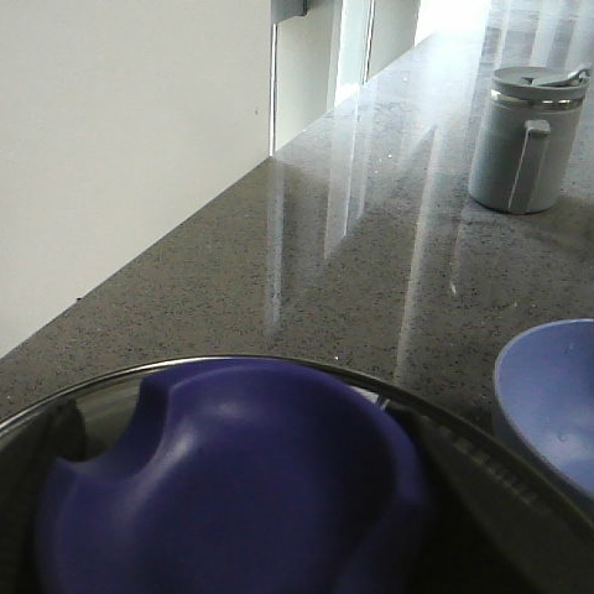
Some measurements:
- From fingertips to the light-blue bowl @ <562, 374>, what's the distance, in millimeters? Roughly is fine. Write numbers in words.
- three hundred thirteen millimetres
